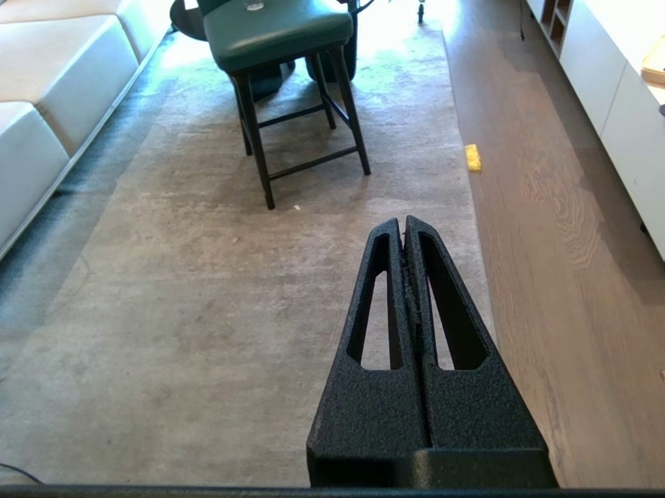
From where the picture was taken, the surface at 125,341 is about 1.41 metres away.
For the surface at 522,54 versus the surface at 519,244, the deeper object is the surface at 522,54.
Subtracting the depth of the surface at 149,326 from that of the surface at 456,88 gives 0.66 metres.
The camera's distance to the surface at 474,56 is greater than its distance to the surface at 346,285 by 0.85 metres.
